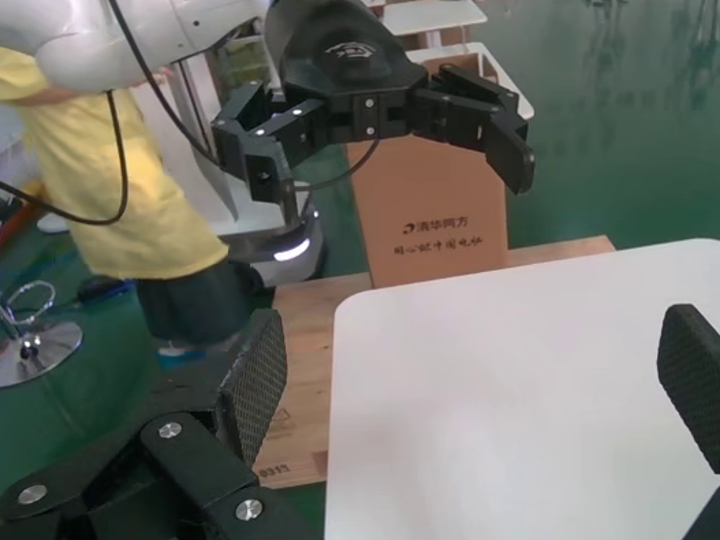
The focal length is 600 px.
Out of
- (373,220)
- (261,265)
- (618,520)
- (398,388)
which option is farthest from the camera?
(261,265)

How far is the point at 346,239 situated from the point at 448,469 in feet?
6.770

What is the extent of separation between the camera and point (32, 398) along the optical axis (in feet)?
7.354

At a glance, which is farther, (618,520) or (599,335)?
(599,335)

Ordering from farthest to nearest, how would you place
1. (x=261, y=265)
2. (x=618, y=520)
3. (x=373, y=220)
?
(x=261, y=265), (x=373, y=220), (x=618, y=520)

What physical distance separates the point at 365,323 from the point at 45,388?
1.905 m

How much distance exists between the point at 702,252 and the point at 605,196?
1693mm

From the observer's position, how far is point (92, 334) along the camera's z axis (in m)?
2.533

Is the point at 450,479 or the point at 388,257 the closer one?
the point at 450,479

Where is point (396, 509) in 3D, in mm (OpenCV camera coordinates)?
(34, 215, 529)

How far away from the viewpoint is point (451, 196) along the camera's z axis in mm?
1537

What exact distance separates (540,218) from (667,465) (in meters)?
1.904

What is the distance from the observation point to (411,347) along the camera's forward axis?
0.717m

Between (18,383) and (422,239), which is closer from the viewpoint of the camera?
(422,239)

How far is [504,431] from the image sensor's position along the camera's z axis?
58.4cm

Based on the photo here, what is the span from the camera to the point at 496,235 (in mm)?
1607

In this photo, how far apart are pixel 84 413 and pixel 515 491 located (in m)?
1.946

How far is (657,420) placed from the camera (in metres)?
0.564

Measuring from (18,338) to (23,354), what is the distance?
67 mm

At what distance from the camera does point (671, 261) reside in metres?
0.792

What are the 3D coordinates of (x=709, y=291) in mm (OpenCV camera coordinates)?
(456, 28, 723)

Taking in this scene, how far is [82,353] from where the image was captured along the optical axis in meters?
2.431

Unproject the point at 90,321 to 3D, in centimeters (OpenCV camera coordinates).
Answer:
(-109.7, 21.7, 261.4)
